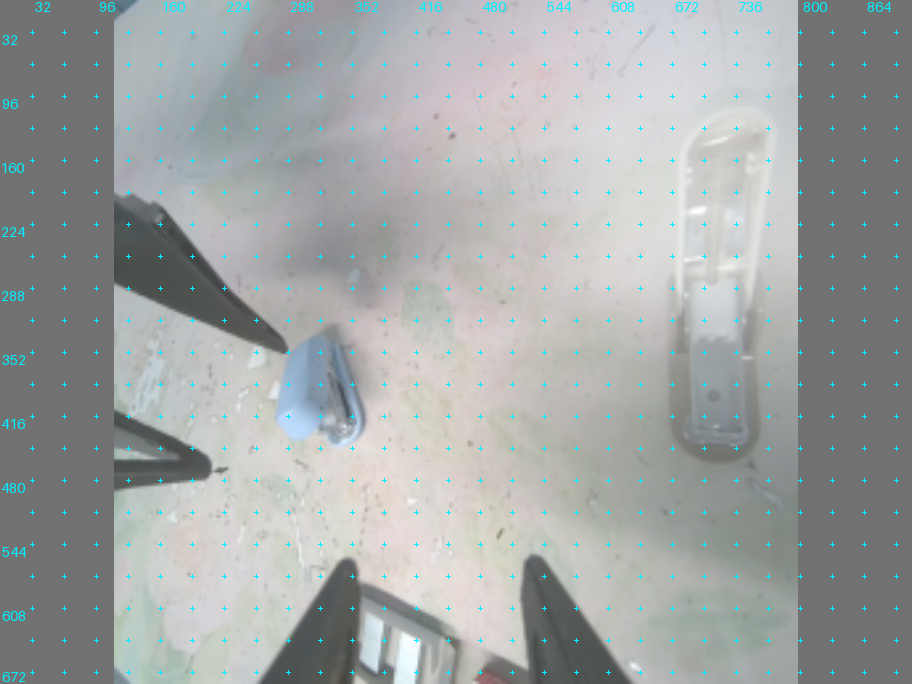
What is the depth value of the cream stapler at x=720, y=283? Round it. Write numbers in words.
Fourteen centimetres
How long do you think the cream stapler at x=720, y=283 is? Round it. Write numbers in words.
Fifteen centimetres
